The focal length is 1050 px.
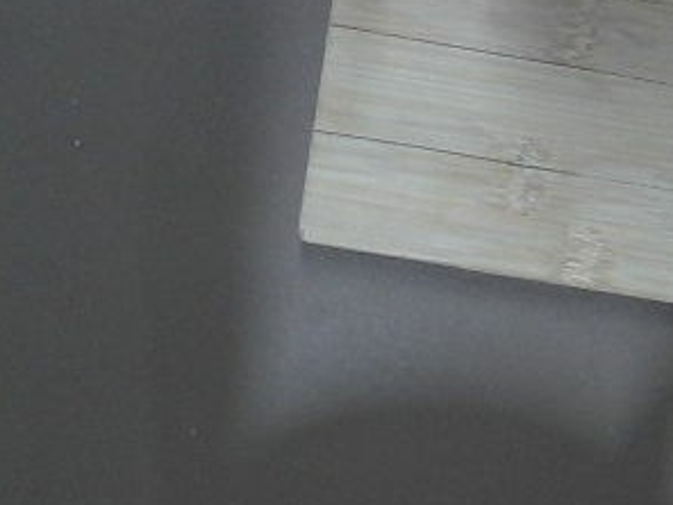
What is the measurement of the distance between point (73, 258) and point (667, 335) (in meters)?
0.187

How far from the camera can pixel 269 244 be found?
0.331 m

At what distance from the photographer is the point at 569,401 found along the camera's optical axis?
0.333 metres

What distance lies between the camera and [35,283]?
1.116 ft

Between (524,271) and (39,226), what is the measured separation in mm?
149

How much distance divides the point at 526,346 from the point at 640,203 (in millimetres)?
60

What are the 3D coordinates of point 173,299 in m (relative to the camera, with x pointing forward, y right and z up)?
(0.337, -0.050, -0.014)

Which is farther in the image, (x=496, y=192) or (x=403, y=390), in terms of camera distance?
(x=403, y=390)

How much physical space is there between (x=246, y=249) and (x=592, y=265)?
10.6cm

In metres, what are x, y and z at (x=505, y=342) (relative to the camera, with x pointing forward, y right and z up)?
(0.331, 0.054, -0.028)

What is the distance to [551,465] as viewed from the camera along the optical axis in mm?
339

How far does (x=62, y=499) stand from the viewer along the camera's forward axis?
355mm

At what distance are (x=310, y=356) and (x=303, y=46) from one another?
0.318ft

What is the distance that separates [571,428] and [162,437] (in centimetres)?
13.1

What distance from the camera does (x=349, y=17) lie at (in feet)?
0.980

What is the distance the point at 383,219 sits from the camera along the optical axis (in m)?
0.311

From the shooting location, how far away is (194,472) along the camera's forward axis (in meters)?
0.349

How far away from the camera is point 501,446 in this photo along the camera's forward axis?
13.33 inches

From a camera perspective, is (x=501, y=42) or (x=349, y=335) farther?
(x=349, y=335)

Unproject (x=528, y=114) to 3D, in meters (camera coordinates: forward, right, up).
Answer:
(0.300, 0.056, 0.040)

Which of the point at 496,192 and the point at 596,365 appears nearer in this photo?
the point at 496,192
